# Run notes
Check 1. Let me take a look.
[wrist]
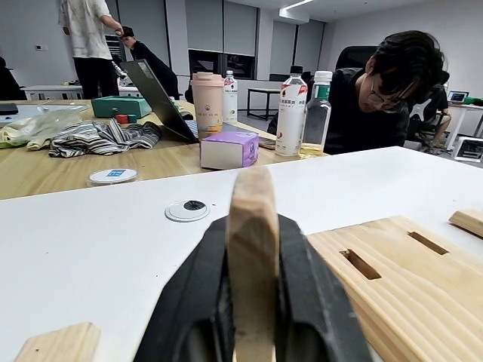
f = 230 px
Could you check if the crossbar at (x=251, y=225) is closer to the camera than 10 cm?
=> Yep
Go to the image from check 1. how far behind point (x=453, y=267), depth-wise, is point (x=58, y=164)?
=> 26.2 cm
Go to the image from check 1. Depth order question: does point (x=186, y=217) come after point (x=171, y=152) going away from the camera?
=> Nope
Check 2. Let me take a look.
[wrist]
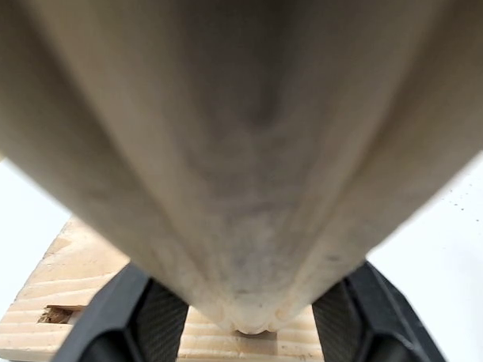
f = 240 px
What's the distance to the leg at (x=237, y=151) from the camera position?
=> 3.3 cm
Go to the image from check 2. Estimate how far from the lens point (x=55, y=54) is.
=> 2.9 cm
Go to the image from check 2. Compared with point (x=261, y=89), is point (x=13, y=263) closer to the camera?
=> Nope
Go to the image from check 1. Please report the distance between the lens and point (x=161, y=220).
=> 23.9 cm
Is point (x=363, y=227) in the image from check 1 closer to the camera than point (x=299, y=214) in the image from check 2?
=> Nope
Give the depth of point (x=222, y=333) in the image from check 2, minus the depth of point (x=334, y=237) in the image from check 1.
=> -7.1 cm
